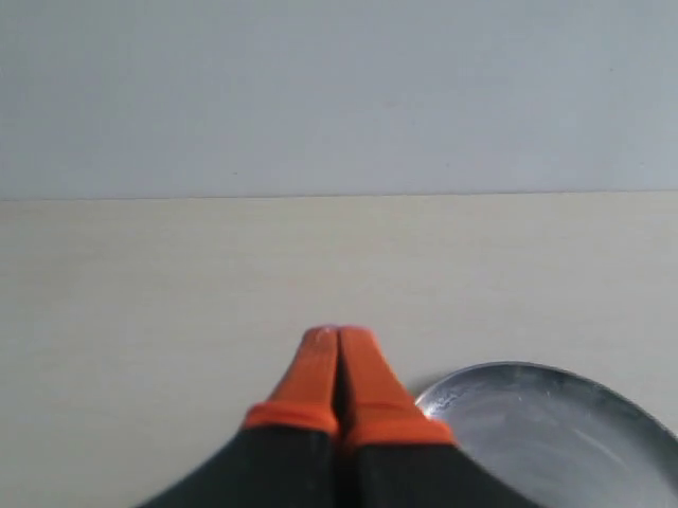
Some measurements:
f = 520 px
excess range of point (77, 161) relative to point (289, 321) - 8 centimetres
point (557, 354)/point (92, 205) farther from lens - point (92, 205)
closer one (point (598, 391), point (32, 207)) - point (598, 391)
range to point (277, 46) - 50 centimetres
Euclidean distance point (77, 161) to point (289, 321) - 30 centimetres
3D distance between point (277, 46) and point (557, 354) - 39 centimetres
